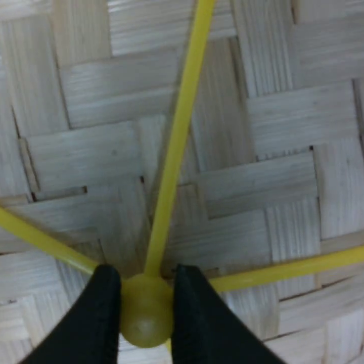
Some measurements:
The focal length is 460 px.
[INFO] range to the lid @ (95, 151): 0.117 m
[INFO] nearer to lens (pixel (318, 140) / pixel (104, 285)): pixel (104, 285)
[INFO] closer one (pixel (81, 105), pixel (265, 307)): pixel (81, 105)
